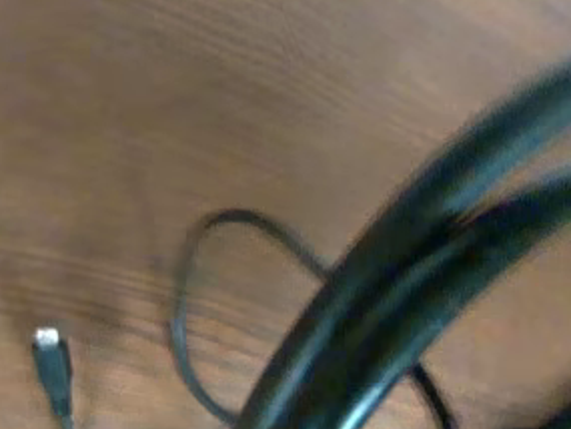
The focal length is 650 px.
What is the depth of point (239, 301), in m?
0.363
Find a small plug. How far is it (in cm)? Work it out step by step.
Location: (51, 353)
Endpoints: (44, 326), (67, 418)
Apparent size = sqrt((67 - 44)^2 + (418 - 326)^2) = 95 px
Real size ≈ 4.6 cm
Distance = focal length * real size / apparent size = 650 * 4.6 / 95 = 31.5 cm
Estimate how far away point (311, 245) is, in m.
0.384
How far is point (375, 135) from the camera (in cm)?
40.7
